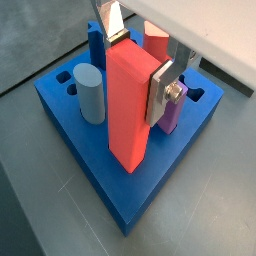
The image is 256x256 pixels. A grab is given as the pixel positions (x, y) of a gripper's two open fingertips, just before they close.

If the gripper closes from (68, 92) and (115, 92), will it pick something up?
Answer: Yes

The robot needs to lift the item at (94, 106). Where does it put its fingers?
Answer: [[70, 103], [111, 94]]

